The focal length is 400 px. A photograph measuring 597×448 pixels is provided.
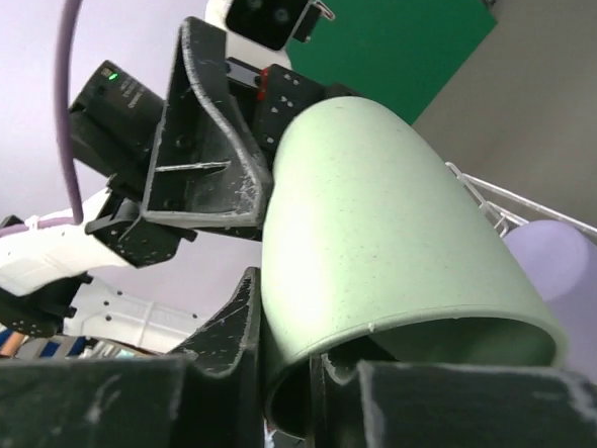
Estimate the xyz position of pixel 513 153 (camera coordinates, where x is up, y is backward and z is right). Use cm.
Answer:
(9.6, -53.1, 29.0)

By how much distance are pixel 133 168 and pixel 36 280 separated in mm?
235

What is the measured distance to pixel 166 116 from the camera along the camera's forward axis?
187 mm

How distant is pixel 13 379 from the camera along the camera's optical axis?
32 mm

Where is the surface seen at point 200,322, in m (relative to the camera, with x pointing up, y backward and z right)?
(-0.134, -0.541, -0.133)

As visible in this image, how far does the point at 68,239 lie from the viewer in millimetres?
348

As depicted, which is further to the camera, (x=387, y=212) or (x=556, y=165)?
(x=556, y=165)

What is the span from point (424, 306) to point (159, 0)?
29.09 inches

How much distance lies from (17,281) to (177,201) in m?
0.335

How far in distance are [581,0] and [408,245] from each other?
28.17 inches

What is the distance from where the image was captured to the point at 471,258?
91 mm

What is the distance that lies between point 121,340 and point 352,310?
48.9cm

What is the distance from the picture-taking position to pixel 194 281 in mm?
871

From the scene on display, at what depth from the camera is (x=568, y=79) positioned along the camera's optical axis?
52.6 cm

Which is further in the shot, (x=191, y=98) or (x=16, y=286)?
(x=16, y=286)

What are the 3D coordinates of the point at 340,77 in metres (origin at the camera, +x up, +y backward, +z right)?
(0.256, -0.692, 0.073)

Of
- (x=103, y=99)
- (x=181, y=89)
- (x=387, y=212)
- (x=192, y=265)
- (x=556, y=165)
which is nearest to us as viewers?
(x=387, y=212)

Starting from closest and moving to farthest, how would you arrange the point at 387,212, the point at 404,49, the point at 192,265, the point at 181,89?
1. the point at 387,212
2. the point at 181,89
3. the point at 404,49
4. the point at 192,265

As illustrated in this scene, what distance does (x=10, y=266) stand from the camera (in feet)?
1.293

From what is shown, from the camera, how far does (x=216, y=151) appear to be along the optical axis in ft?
0.561

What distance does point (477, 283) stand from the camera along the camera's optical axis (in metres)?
0.085

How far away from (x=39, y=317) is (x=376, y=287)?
1.587 ft

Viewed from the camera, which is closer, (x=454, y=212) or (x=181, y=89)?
(x=454, y=212)
